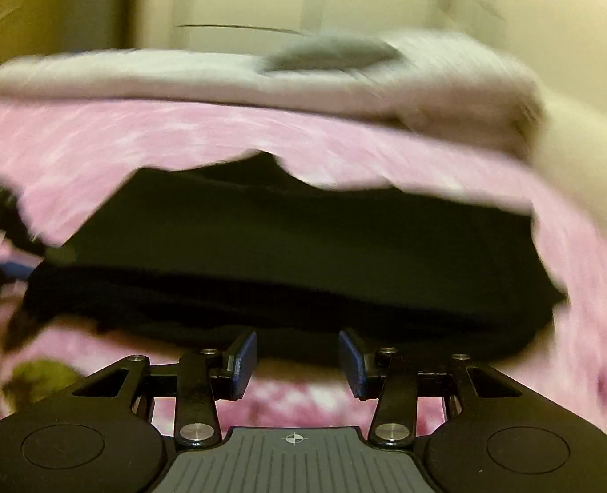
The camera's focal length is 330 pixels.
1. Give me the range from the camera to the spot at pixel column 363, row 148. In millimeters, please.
599 millimeters or so.
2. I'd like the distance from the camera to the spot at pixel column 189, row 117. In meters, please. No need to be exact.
Around 0.62 meters.
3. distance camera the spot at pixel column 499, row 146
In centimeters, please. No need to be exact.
Depth: 81 centimeters.
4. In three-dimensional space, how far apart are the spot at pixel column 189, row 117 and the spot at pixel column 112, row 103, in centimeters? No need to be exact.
Looks like 28 centimeters.
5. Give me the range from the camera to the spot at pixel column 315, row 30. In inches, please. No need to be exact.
Looks like 71 inches.
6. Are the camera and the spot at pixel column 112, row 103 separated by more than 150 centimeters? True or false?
False
